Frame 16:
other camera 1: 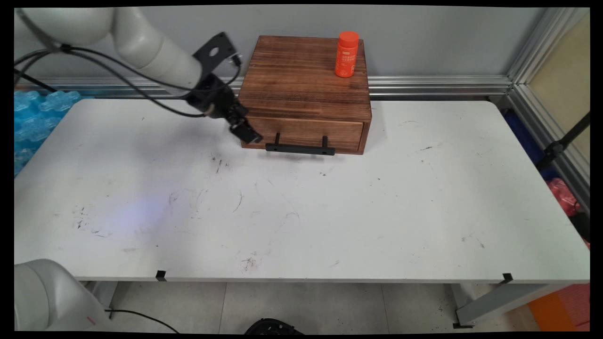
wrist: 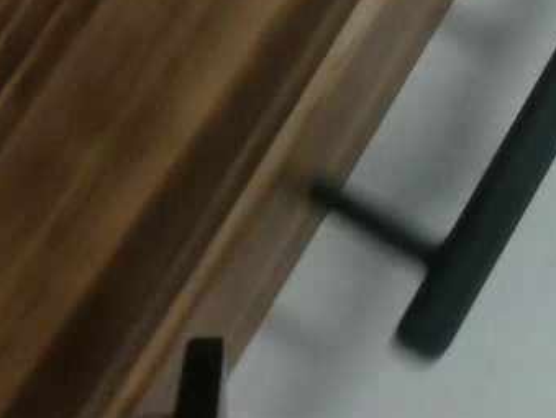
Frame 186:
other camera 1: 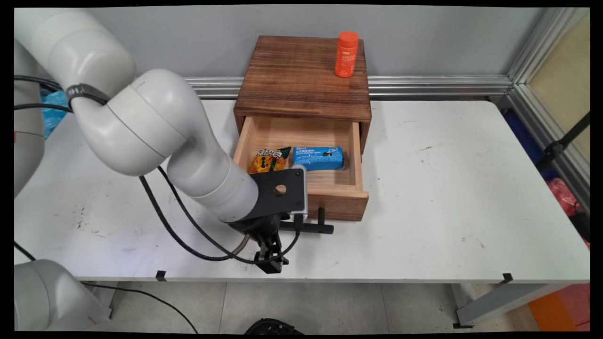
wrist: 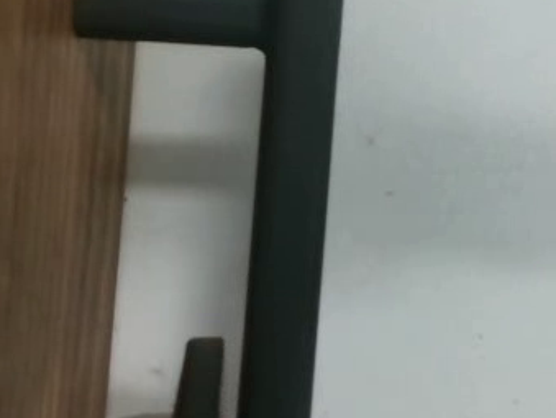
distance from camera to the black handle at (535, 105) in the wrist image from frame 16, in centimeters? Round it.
29

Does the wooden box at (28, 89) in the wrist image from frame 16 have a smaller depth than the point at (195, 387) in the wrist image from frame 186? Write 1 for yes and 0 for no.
0

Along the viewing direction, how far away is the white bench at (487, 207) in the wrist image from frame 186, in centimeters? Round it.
27

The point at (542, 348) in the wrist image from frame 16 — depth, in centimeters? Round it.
34

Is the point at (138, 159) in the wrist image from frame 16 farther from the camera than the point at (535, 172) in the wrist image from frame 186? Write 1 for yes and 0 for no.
0

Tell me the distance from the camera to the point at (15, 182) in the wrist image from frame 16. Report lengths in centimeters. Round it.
23

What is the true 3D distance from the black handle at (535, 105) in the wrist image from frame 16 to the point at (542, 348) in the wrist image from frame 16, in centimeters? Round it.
9

